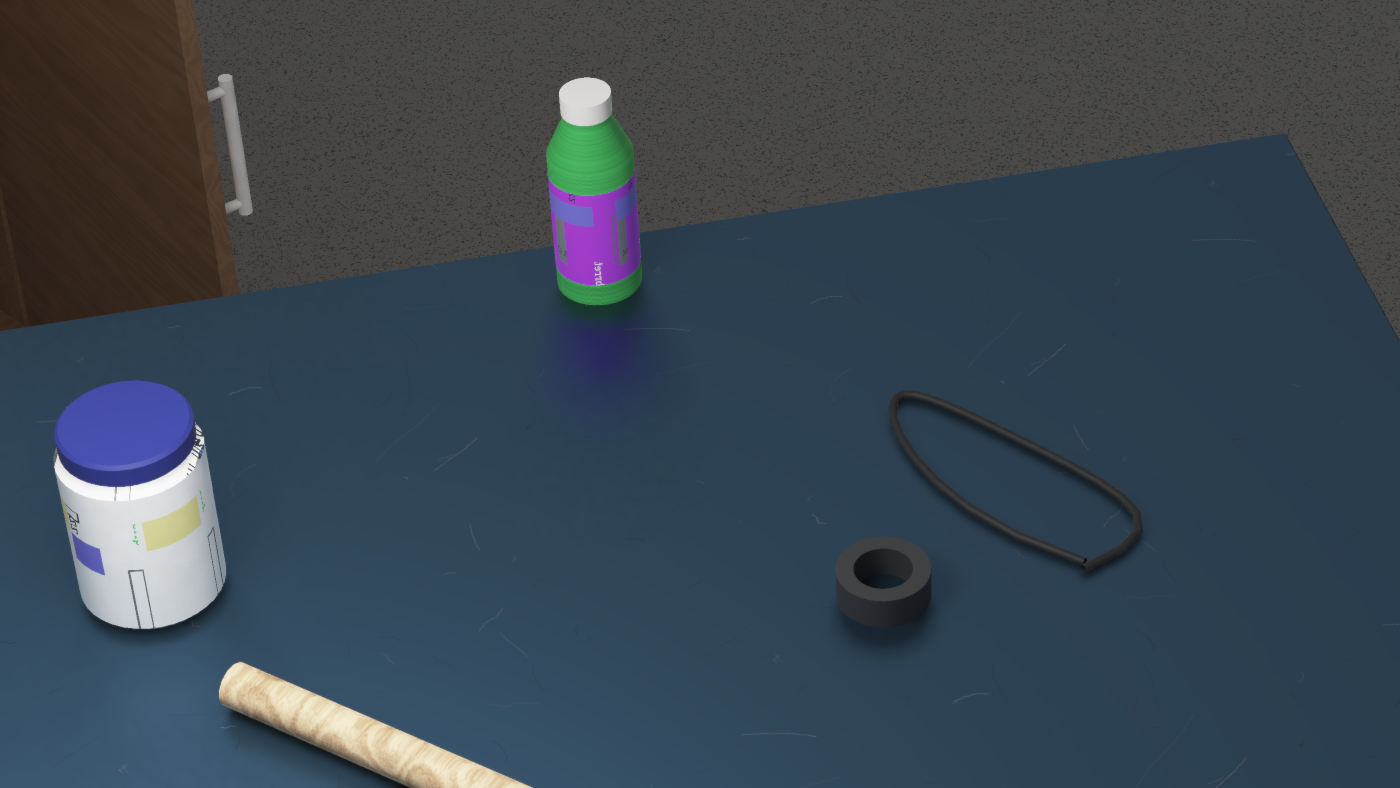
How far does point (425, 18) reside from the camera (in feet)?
13.393

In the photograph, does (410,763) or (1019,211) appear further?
(1019,211)

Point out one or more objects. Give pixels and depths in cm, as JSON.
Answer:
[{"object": "jar", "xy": [138, 505], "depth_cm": 192.7}]

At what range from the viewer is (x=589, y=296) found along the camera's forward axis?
218.7 cm

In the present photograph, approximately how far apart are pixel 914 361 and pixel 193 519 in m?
0.441

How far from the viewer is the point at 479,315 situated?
7.180 feet

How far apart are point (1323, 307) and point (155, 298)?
1.125 meters

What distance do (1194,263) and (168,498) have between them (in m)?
0.644

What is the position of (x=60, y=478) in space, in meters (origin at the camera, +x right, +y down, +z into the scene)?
(-0.336, 0.044, 1.940)

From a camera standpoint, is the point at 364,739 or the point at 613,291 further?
the point at 613,291

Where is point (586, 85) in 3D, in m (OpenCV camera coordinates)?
(-0.066, -0.178, 2.129)

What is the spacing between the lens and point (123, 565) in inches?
76.90

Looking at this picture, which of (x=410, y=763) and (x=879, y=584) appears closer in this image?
(x=410, y=763)

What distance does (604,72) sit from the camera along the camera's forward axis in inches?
156.90

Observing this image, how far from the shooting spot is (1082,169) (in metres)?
2.273

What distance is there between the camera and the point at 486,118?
3.929 metres

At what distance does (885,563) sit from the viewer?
199.2 centimetres

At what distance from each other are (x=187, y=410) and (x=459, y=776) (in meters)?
0.253
